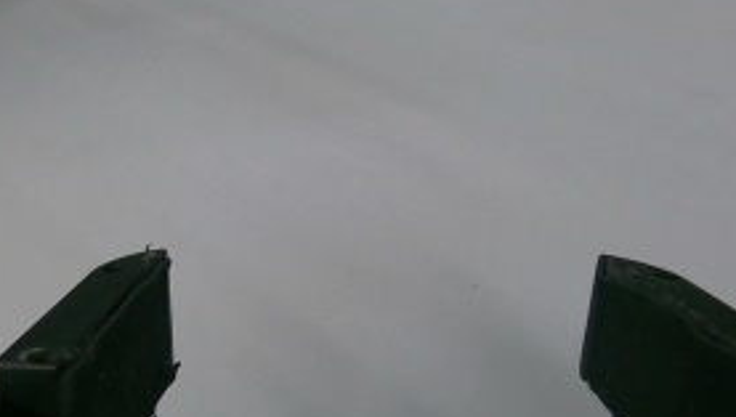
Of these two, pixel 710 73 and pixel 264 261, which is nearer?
pixel 264 261

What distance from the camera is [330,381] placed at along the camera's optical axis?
0.572 ft

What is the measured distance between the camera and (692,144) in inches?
9.35

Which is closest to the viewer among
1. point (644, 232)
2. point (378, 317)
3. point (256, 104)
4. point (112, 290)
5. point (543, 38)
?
point (112, 290)

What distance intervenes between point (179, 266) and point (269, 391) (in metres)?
0.062

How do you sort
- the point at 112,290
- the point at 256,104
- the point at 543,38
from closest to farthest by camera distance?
1. the point at 112,290
2. the point at 256,104
3. the point at 543,38

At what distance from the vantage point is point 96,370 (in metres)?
0.067

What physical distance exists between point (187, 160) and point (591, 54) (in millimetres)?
189

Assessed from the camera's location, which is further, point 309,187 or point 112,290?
point 309,187

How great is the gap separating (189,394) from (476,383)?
0.088 m

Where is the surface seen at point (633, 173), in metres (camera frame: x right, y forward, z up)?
(0.100, 0.228, 0.013)

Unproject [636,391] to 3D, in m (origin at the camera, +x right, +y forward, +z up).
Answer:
(0.040, 0.088, -0.027)

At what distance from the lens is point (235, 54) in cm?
29.1

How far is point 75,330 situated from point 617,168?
0.211 m

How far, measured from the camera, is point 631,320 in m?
0.089

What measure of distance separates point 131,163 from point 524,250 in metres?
0.163

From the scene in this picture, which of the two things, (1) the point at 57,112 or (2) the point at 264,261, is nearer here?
(2) the point at 264,261

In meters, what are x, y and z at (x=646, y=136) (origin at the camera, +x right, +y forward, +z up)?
(0.111, 0.242, 0.028)

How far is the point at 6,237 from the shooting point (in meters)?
0.216

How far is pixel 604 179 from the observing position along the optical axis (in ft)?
0.744

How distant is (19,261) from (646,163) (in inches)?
9.55

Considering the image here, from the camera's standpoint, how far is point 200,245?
0.211m

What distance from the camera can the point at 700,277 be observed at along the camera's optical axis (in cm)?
19.6
